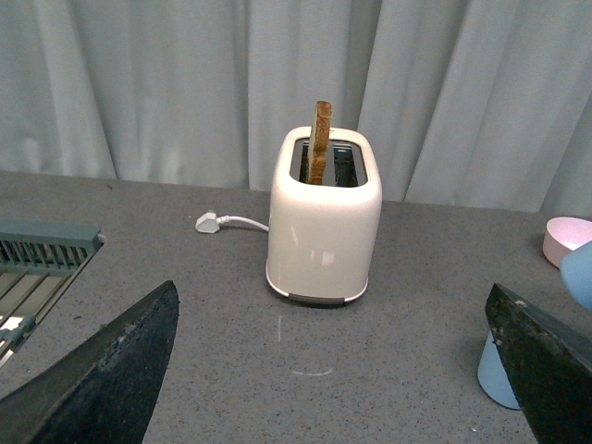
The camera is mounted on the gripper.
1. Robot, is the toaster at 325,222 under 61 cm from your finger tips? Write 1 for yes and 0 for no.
1
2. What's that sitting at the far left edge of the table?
A greenish-grey rack with slats
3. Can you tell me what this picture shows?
A white toaster with a slice of bread sticking out sits on a grey table, with a slatted rack on the left, light blue and pink items on the right, and two dark gripper fingers in the foreground.
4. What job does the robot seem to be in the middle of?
It seems to be making toast or handling the bread in a toaster.
